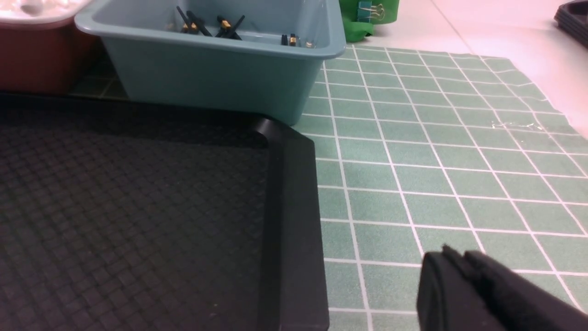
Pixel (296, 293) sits 0.225 m from the camera.
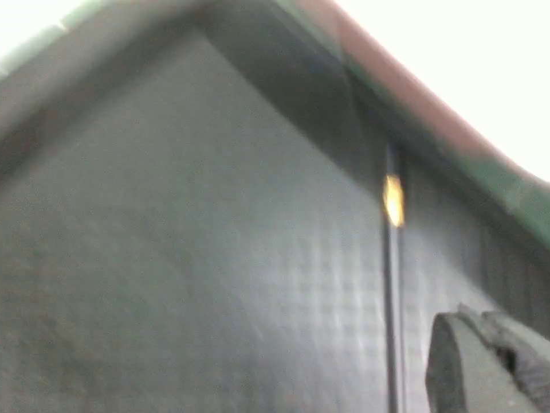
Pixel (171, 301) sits 0.251 m from the camera.
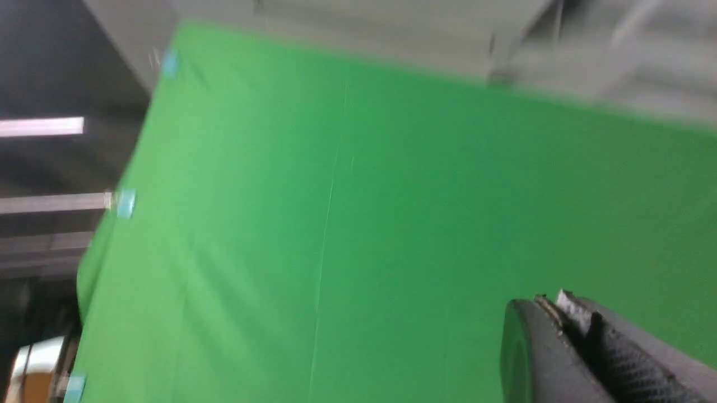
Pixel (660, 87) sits 1.038 m from the camera.
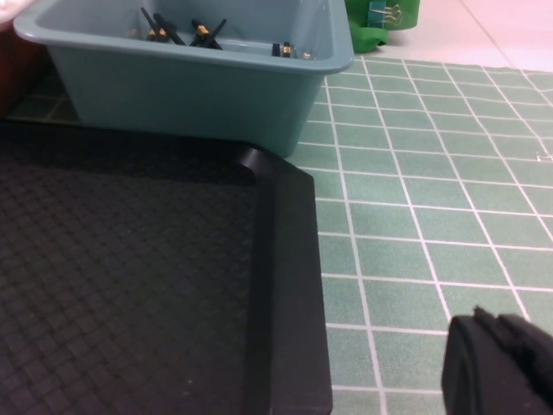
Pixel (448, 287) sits 0.309 m from the camera.
